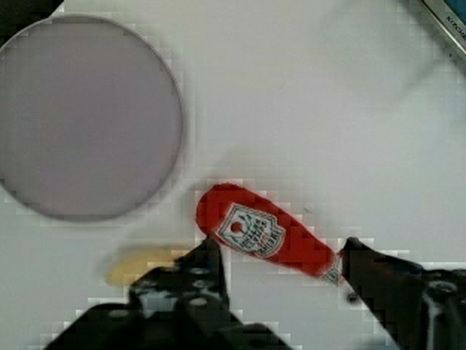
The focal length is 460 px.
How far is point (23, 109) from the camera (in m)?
0.480
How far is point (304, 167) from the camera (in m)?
0.546
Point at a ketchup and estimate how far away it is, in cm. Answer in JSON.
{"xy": [264, 236], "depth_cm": 53.0}
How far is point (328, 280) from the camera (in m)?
0.551
